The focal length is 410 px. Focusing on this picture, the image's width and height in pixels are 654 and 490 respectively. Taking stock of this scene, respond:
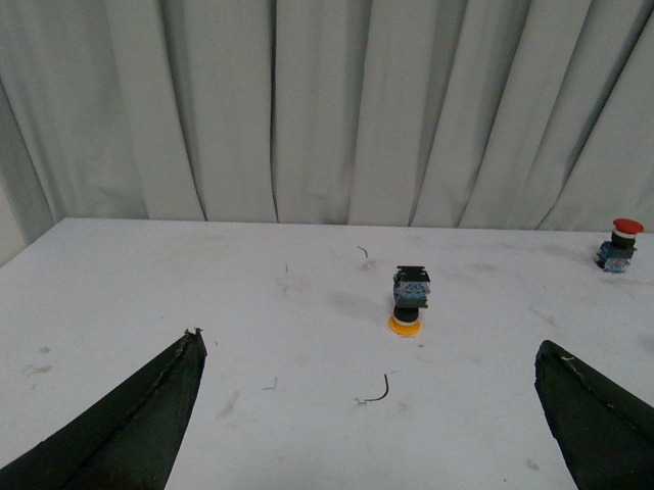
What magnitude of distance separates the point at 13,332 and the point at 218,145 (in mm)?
350

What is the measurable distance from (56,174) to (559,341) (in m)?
0.764

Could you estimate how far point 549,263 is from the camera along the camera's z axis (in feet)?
2.043

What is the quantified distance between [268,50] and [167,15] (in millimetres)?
135

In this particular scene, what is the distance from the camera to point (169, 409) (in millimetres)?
82

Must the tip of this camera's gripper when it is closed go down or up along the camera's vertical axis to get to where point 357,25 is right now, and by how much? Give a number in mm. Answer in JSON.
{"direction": "up", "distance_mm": 312}

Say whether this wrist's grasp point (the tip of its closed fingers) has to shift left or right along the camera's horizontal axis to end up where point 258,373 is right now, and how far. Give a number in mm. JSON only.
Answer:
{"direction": "left", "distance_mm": 80}

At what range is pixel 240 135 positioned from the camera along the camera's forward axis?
1.961ft

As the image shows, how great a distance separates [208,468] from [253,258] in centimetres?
32.3

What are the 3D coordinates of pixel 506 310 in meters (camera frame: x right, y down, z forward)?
(0.230, 0.077, 0.521)

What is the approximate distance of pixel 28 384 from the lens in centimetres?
39.5

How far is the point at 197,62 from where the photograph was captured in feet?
1.777

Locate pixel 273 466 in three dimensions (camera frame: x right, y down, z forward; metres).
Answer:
(-0.044, 0.177, 0.334)

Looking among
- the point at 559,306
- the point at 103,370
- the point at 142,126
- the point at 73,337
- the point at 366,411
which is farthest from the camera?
the point at 142,126

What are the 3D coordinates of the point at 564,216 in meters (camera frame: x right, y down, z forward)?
(0.406, -0.058, 0.691)

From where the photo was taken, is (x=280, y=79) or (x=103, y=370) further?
(x=280, y=79)

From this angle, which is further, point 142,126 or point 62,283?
point 142,126

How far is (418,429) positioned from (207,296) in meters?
0.304

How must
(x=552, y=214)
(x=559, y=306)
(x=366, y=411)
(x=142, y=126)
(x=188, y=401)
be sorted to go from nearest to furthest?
(x=188, y=401) < (x=366, y=411) < (x=559, y=306) < (x=142, y=126) < (x=552, y=214)

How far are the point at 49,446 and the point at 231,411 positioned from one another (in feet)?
1.112

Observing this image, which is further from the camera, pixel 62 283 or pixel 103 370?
pixel 62 283

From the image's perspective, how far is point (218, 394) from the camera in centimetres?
39.4

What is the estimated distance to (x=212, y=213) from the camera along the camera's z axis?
69.1 cm

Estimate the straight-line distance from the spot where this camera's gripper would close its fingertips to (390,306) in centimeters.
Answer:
42.8

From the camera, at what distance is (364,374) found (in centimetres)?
42.3

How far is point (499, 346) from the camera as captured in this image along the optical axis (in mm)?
465

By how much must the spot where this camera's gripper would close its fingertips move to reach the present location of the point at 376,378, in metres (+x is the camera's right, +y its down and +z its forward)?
(0.042, 0.109, 0.316)
